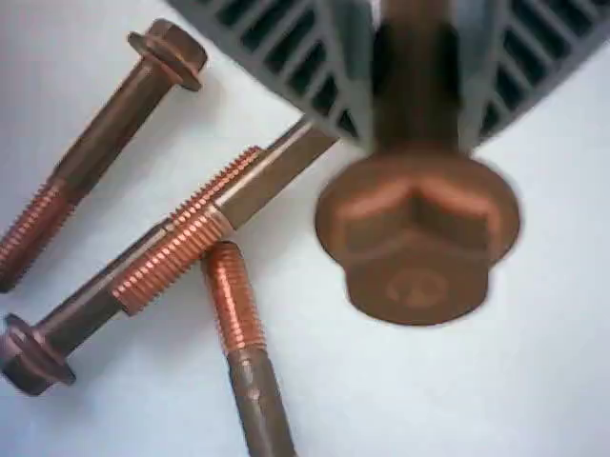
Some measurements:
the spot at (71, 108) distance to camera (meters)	0.195
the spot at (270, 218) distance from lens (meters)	0.215
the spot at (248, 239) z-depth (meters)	0.217
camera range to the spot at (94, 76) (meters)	0.191
